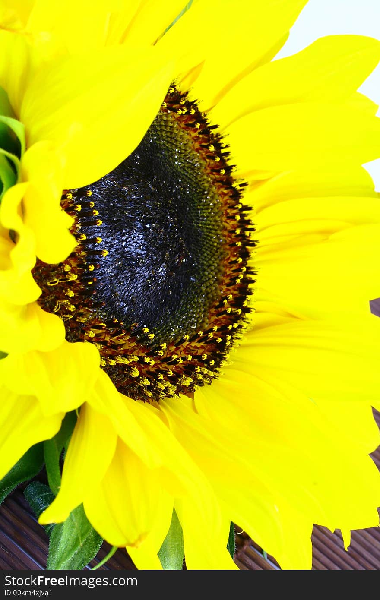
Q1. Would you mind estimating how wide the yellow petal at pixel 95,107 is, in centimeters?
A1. 2.7 centimeters.

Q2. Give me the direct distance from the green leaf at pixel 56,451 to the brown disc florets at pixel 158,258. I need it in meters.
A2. 0.062 meters.

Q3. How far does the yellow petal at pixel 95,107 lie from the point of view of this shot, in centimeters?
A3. 23.2 centimeters.

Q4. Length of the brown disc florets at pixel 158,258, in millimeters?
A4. 91 millimeters.

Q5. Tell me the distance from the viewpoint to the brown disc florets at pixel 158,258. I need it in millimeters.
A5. 289 millimeters.

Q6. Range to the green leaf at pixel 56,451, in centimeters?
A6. 27.1 centimeters.

